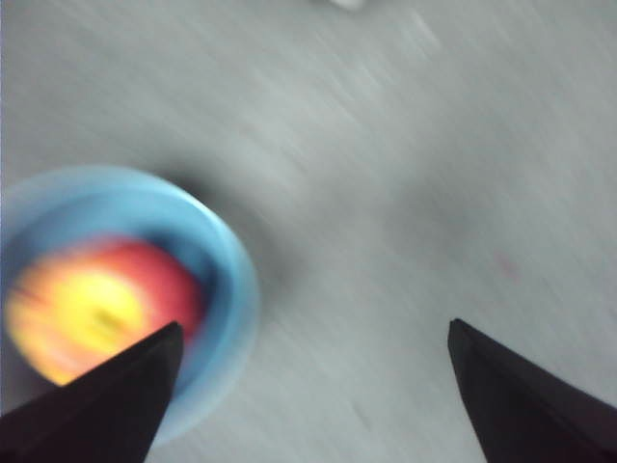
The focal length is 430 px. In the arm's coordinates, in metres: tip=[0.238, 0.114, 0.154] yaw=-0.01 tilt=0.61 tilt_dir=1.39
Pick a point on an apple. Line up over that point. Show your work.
Apple: at (93, 296)
Spot straight below the gripper: (287, 333)
Gap right in the picture: about -0.084 m
Gap up in the picture: about 0.014 m
Picture right, in the arm's axes = (cos(yaw), sin(yaw)) = (cos(-0.01), sin(-0.01)) = (1.000, -0.010)
Picture up, in the arm's axes = (-sin(yaw), cos(yaw)) = (0.010, 1.000)
Move = gap right * picture right + gap up * picture up = -0.084 * (1.000, -0.010) + 0.014 * (0.010, 1.000) = (-0.084, 0.015) m
Goal = tip + move = (0.238, 0.114) + (-0.084, 0.015) = (0.154, 0.129) m
Length of the move = sqrt((-0.084)^2 + 0.015^2) = 0.085 m
Lined up to begin with (within 0.02 m)? 0.085 >= 0.02, so no
